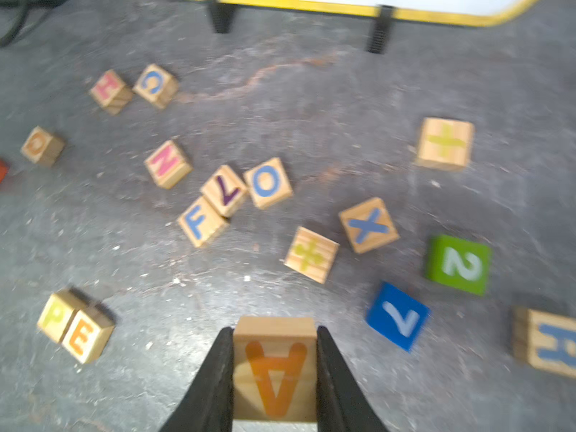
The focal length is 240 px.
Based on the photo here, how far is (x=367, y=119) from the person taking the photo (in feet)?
0.66

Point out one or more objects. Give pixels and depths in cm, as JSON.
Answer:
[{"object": "blue cube", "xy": [397, 316], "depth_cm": 16.3}, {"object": "block", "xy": [274, 374], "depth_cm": 8.6}]

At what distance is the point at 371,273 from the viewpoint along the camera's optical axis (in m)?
0.18

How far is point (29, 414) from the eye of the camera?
0.700 ft

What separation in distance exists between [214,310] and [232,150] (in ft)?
0.43

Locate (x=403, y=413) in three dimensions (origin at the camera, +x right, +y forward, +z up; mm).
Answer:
(76, 169, -122)

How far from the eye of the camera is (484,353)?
16.6 cm

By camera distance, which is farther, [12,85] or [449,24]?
[12,85]

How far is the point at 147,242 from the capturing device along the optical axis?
0.22m

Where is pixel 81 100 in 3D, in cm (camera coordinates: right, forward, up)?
(-23.6, 25.9, 12.2)

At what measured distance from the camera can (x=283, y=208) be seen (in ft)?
0.66

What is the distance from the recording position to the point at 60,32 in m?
0.28

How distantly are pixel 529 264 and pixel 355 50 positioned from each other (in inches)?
7.77

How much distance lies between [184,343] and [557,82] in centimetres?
33.8

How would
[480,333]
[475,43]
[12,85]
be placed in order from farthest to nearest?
[12,85] → [475,43] → [480,333]

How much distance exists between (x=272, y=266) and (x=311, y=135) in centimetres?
10.8

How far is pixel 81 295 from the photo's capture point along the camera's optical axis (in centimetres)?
22.2

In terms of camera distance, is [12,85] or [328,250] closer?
[328,250]
